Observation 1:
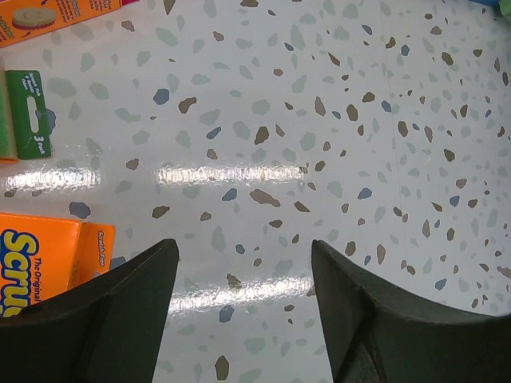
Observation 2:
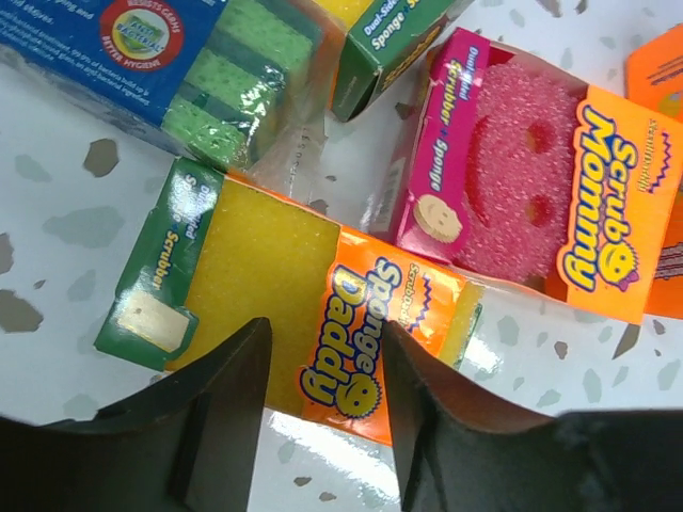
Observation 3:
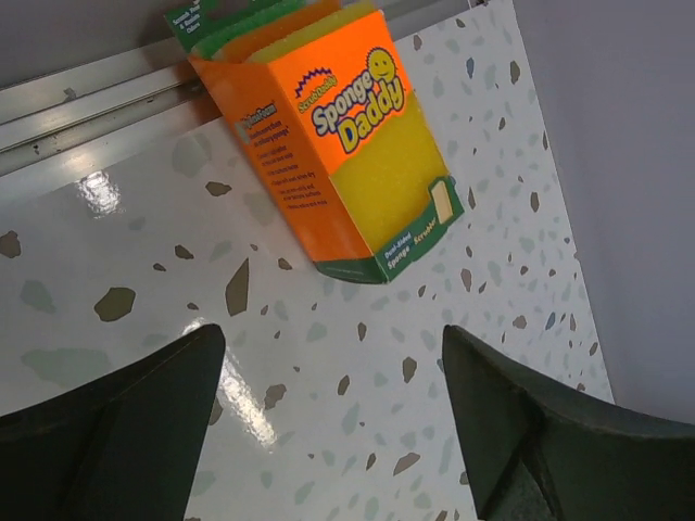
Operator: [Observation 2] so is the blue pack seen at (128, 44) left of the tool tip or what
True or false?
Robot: true
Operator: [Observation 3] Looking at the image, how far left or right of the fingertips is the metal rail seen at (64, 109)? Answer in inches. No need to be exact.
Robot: 5 in to the left, approximately.
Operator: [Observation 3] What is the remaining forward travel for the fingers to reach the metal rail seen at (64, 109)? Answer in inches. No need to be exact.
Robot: Approx. 4 in.
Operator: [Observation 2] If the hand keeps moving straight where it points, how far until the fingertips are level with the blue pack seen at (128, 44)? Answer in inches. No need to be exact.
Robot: 2 in more.
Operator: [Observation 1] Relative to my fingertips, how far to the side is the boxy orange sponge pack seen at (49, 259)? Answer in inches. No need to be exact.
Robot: For the boxy orange sponge pack seen at (49, 259): 5 in to the left.
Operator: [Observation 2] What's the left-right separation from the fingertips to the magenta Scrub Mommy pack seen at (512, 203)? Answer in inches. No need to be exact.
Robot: Approximately 3 in to the right.
